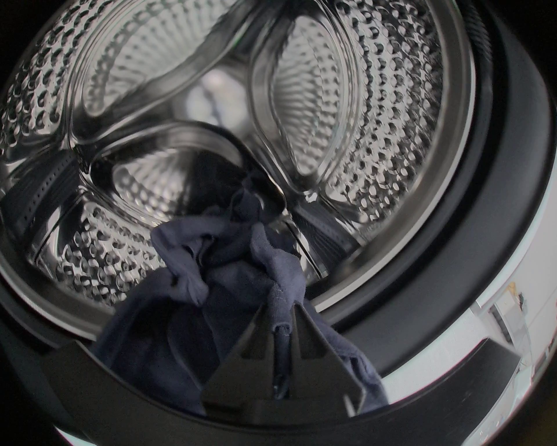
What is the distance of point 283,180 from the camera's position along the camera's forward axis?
28.8 centimetres

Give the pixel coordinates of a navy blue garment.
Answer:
(233, 273)

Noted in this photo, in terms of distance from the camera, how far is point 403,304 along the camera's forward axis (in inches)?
3.35

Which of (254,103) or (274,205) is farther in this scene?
(274,205)

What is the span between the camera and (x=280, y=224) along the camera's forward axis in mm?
325

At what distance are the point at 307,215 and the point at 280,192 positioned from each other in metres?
0.08

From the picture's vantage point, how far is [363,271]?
11.7 cm

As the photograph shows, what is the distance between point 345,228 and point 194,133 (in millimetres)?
272

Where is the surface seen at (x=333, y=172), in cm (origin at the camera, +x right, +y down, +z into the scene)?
(11.8, -10.9, 30.3)

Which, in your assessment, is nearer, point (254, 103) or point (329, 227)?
point (254, 103)

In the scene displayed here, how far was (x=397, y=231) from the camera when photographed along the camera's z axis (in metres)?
0.11

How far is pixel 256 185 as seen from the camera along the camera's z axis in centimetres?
27.0

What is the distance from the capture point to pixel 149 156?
0.17 metres

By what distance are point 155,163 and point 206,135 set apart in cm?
9.3

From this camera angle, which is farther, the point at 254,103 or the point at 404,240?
the point at 254,103

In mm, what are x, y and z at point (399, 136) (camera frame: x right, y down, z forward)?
(191, -136, 174)

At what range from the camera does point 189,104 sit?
0.14m
